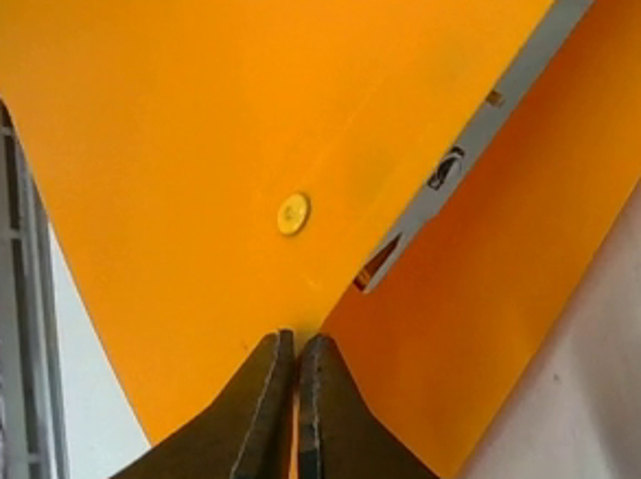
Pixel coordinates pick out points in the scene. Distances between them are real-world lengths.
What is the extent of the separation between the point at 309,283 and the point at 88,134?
11.4 centimetres

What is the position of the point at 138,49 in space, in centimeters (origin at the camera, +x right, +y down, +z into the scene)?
(-4.7, -4.9, 22.3)

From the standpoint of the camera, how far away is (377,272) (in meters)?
0.14

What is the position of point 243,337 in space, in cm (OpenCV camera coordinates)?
(-1.4, 1.9, 16.3)

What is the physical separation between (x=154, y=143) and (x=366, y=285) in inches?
3.35

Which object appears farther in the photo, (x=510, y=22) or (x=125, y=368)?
(x=125, y=368)

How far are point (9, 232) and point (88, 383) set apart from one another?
0.10 meters

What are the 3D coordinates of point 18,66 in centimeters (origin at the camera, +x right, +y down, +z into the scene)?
(-10.4, -5.9, 29.7)

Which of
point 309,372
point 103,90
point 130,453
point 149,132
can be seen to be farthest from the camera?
point 130,453

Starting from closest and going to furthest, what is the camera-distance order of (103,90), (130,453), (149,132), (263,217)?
(263,217), (149,132), (103,90), (130,453)

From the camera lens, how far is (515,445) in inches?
7.61

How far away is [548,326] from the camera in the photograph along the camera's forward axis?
0.18 meters

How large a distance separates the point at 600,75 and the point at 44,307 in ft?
0.84

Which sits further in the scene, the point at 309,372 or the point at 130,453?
the point at 130,453

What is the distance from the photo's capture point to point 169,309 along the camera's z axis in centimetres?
18.8

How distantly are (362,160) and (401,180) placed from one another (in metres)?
0.01

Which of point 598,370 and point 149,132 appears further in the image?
point 149,132

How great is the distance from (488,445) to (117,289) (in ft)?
0.32

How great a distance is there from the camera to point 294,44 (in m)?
0.17

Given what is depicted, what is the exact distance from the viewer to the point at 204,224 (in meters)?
0.18

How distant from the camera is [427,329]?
18.7 centimetres

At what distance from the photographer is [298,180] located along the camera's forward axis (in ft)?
0.52

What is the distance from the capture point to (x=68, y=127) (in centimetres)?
25.2
